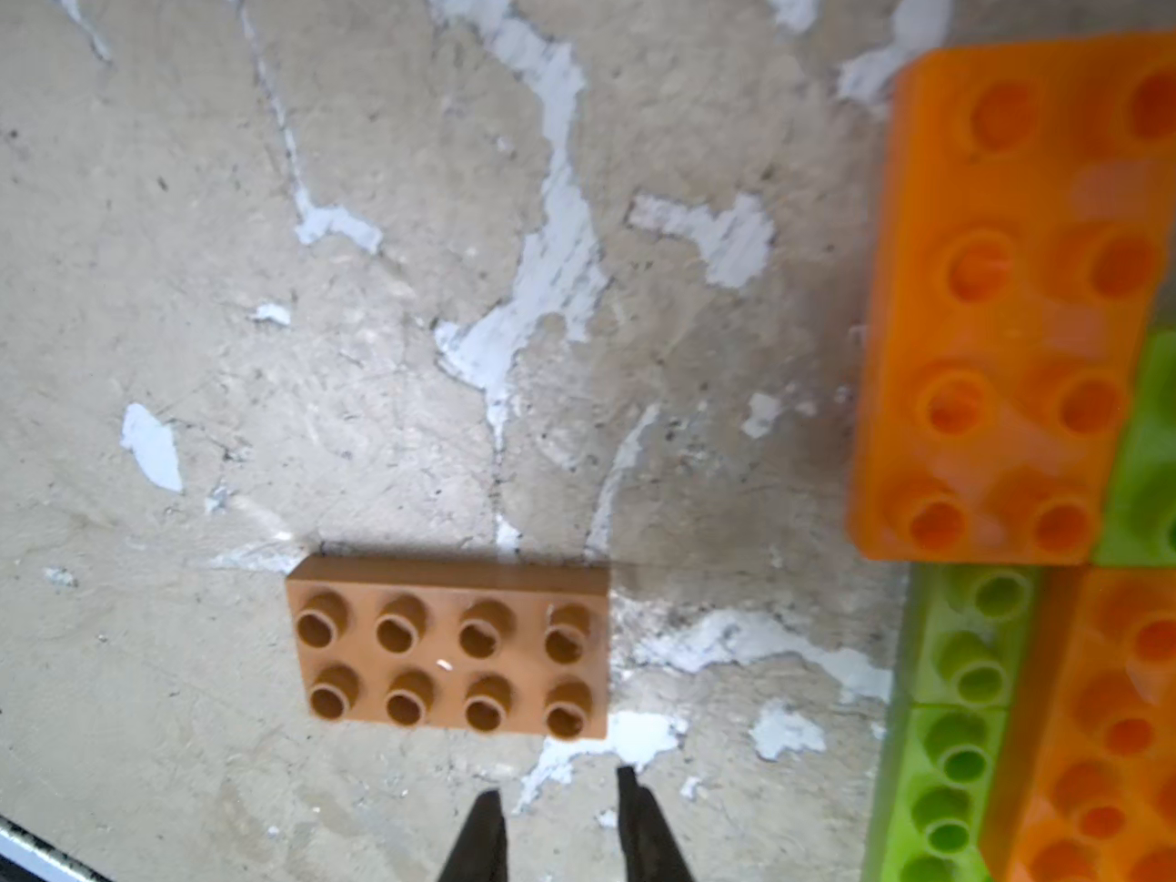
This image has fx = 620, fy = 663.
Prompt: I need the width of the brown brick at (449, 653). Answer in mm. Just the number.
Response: 33

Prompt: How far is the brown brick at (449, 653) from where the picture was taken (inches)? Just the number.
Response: 5

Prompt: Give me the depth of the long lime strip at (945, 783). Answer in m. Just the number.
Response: 0.11

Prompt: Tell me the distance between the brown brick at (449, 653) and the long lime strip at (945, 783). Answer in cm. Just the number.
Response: 9

